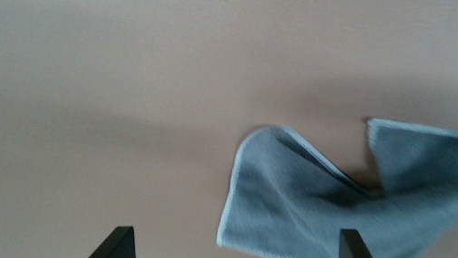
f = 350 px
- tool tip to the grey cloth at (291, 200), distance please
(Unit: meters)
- Something like 0.125 metres.
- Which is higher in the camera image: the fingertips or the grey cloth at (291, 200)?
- The grey cloth at (291, 200) is higher in the camera image.
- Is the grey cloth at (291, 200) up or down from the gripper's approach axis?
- Move the gripper down.
